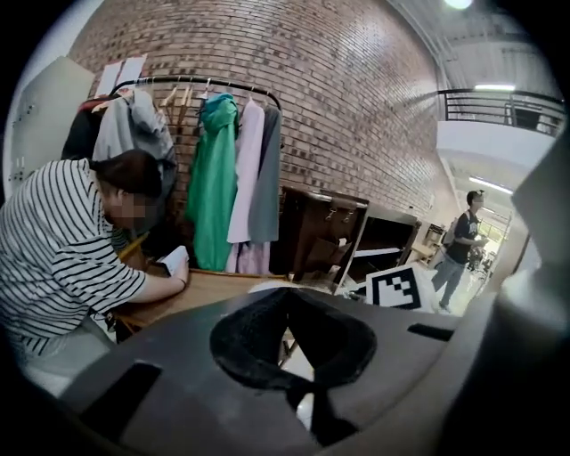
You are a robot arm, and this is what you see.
### Tell me whether the spot at pixel (297, 273) is closer to the camera than the white paper at (174, 261). Reply YES or NO.
NO.

### Is the spot at pixel (226, 289) more distant from the camera than 300 mm? Reply YES or NO.
YES.

